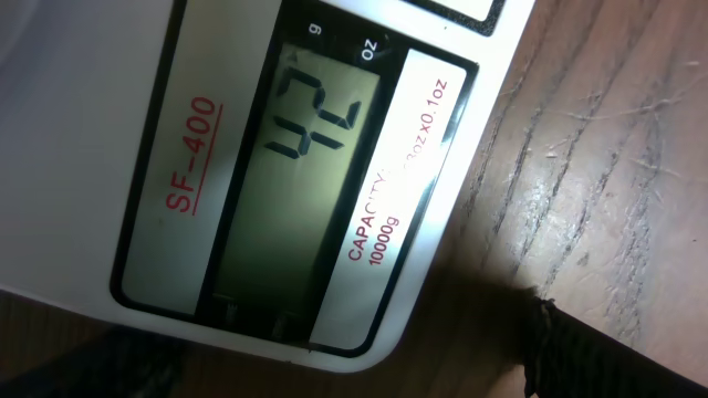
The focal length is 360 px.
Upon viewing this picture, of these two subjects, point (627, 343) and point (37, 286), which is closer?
point (37, 286)

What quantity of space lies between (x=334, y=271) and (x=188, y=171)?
36mm

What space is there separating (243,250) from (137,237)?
2.1cm

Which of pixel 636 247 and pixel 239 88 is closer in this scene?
pixel 239 88

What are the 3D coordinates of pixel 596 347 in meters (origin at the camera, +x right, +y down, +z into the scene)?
(0.048, 0.030, 0.071)

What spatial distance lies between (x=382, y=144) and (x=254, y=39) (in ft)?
0.102

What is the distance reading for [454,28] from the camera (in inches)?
2.72

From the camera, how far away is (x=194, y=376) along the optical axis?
0.097 meters

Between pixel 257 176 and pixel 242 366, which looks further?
pixel 242 366

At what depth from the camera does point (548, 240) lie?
0.092 m

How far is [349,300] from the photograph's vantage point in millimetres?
80

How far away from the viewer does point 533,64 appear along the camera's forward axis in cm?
8.4

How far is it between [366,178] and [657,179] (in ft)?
0.248

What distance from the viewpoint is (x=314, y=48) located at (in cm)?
6.8

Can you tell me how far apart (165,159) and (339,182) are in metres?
0.034

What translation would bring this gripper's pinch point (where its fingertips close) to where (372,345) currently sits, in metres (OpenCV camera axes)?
(0.005, 0.000, -0.012)

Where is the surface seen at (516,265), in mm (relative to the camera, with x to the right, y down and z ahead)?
(42, 17, 93)

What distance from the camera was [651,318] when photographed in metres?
0.096

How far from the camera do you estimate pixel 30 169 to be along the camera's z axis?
68mm

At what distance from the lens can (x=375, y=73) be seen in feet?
0.229

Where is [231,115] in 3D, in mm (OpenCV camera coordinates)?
(-24, -16, 69)

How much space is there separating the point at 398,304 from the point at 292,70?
2.17 inches

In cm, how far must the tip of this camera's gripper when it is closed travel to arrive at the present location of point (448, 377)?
3.1

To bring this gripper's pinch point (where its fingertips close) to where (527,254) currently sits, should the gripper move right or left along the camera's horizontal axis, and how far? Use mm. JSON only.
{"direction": "right", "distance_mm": 45}
